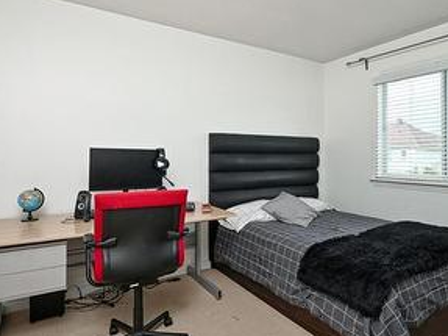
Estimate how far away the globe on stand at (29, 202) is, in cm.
232.6
